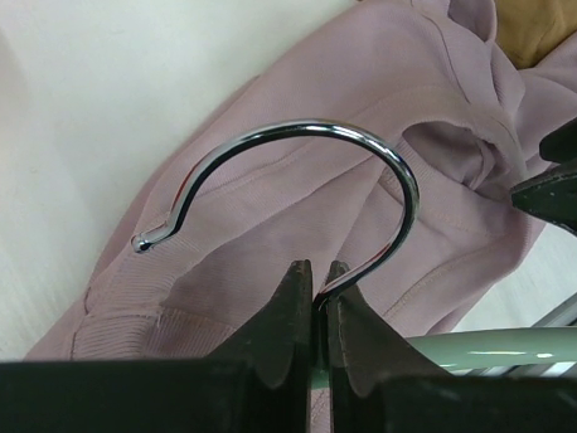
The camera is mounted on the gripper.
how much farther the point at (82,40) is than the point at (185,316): 41 mm
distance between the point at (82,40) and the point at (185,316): 154 mm
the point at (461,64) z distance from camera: 256 mm
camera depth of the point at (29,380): 35 mm
